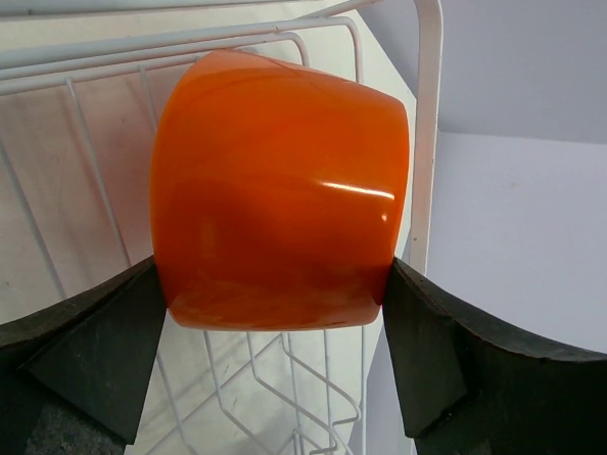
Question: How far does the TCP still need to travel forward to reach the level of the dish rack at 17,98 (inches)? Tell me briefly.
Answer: 1.9 inches more.

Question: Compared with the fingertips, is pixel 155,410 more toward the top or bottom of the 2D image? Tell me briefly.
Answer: Pixel 155,410 is nearer the bottom of the 2D image than the fingertips.

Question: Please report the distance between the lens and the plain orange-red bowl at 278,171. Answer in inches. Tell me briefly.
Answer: 4.2 inches or so.

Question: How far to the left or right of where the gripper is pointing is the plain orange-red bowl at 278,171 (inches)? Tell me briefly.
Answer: Something like 0.1 inches to the right.

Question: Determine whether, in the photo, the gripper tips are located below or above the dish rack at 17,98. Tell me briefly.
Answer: In the photo, the gripper tips are below the dish rack at 17,98.

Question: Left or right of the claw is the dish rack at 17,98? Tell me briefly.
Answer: Left, judging by the image.

